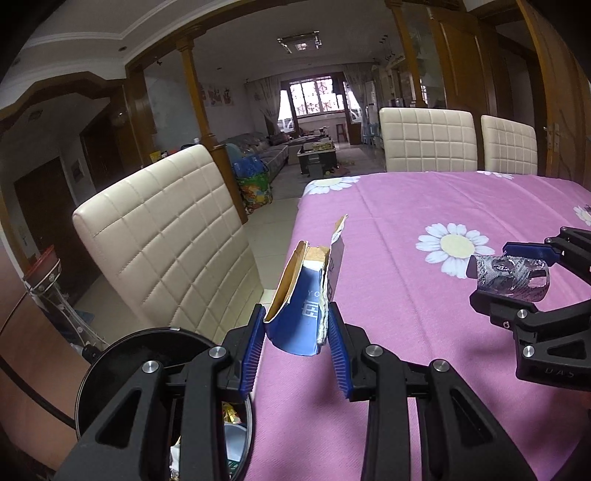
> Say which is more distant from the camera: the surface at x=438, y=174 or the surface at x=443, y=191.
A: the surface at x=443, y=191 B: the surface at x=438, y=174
B: the surface at x=438, y=174
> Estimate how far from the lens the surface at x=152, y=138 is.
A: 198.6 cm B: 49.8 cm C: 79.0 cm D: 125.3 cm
A: 198.6 cm
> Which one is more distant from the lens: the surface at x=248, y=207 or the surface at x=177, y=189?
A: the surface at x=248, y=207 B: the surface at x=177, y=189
A: the surface at x=248, y=207
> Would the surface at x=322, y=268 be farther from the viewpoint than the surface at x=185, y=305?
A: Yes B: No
B: No
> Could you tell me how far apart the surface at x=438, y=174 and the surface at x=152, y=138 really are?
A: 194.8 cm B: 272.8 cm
B: 272.8 cm
